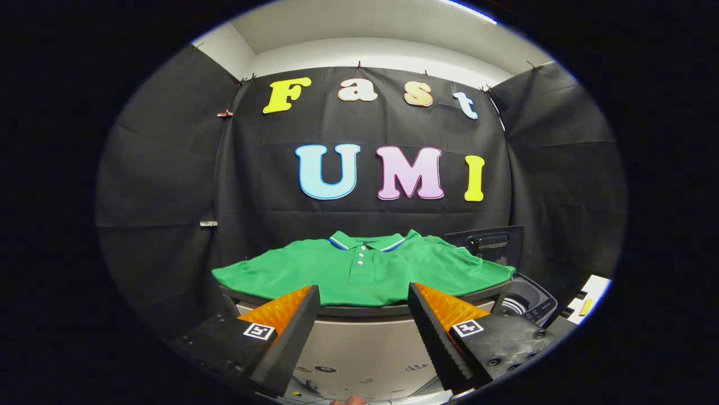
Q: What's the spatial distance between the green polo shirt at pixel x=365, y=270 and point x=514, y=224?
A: 120 cm
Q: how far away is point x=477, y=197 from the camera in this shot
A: 93 cm
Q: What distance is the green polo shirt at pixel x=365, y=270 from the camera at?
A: 24 cm
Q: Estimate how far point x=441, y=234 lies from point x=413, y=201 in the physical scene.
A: 26 cm
